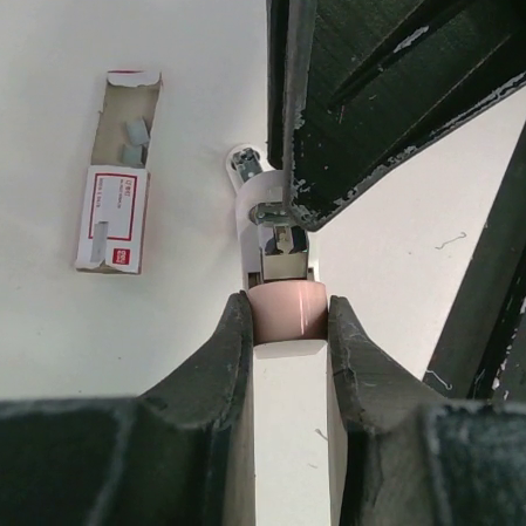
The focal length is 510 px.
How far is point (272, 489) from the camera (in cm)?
29.9
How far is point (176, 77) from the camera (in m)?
0.350
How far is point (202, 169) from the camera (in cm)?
33.7
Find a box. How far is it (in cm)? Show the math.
Location: (117, 185)
Endpoints: (88, 168), (149, 175)
Size in the image = √((149 - 88)² + (175 - 168)²) = 61 px
Physical size ≈ 3.8 cm
Depth = focal length × physical size / size in the image = 510 × 3.8 / 61 = 31.8 cm
